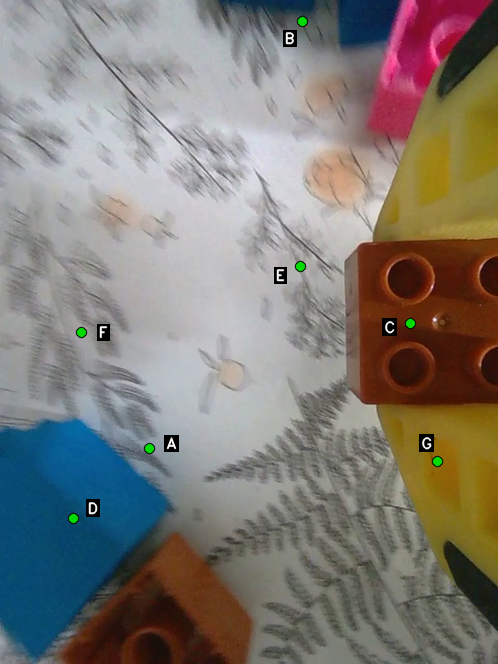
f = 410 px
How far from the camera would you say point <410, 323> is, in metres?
0.075
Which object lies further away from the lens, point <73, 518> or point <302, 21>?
point <302, 21>
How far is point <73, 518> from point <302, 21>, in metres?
0.154
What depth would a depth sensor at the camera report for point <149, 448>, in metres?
0.118
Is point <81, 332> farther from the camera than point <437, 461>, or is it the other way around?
point <81, 332>
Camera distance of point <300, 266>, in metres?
0.118
